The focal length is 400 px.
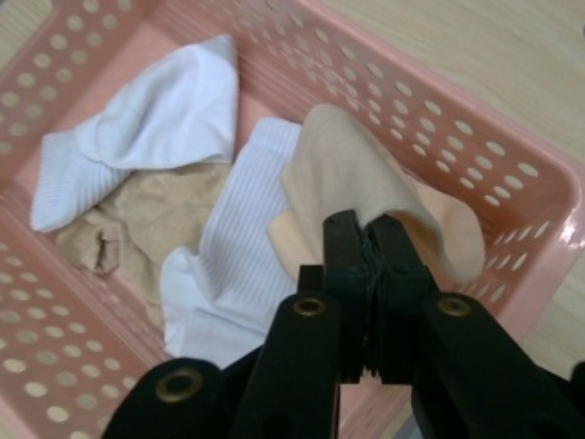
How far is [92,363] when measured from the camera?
21.4 cm

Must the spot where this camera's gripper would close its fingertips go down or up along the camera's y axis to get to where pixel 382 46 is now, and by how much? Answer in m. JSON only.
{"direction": "up", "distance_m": 0.076}

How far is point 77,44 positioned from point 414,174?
22.3 cm

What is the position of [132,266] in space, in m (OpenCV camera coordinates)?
(-0.090, 0.027, 0.234)

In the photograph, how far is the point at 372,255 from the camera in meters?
0.09

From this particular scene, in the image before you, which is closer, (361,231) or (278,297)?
(361,231)

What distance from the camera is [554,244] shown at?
0.13 m

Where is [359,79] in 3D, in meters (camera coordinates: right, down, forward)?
(0.032, -0.067, 0.188)

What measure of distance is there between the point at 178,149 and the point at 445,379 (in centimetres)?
21.2

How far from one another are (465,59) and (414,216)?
6.25 inches

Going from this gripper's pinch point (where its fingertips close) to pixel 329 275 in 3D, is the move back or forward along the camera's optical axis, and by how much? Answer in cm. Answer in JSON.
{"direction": "back", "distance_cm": 3.1}

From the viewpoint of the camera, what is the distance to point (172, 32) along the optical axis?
275mm

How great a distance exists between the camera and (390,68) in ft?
0.52

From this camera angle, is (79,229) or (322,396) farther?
(79,229)

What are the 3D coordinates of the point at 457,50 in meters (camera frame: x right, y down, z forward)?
(0.100, -0.103, 0.232)

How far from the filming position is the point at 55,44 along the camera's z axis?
0.25m

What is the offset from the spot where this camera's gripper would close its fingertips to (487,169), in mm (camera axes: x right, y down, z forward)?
(69, -29, 59)

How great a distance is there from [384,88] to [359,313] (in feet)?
0.42

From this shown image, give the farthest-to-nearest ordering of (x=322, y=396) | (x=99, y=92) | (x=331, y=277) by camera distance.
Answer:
1. (x=99, y=92)
2. (x=331, y=277)
3. (x=322, y=396)

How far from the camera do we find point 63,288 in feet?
0.84

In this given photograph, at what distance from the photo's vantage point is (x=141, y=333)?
0.798ft

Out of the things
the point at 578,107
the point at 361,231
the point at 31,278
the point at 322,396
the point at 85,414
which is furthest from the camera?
the point at 31,278

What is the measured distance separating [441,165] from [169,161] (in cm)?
15.4

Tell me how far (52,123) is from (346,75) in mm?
204

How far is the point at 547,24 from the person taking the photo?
0.22 metres

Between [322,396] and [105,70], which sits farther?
[105,70]

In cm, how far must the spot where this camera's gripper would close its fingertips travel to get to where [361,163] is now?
3.9
